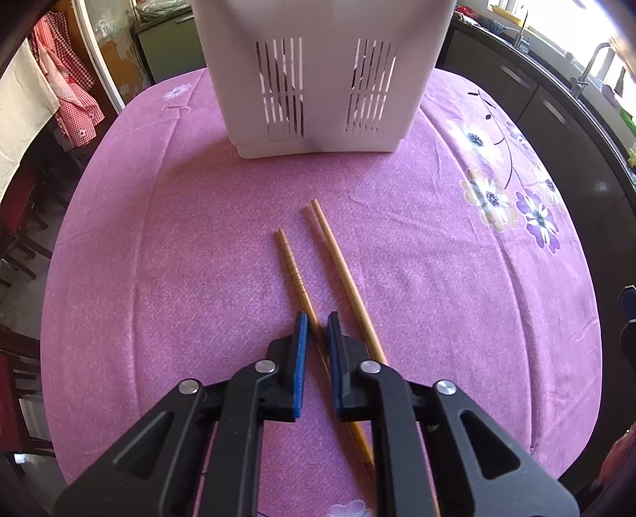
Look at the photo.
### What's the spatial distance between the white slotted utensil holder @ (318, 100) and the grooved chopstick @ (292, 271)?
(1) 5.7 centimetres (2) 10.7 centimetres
2

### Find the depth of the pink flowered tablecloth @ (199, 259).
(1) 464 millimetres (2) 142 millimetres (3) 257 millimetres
2

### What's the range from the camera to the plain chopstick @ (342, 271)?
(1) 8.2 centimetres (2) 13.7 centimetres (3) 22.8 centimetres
2

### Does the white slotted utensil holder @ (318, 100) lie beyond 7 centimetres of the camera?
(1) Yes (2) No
1

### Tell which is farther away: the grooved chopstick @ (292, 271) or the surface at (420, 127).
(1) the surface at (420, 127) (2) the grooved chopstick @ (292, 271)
1

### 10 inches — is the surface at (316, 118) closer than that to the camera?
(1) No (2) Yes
2

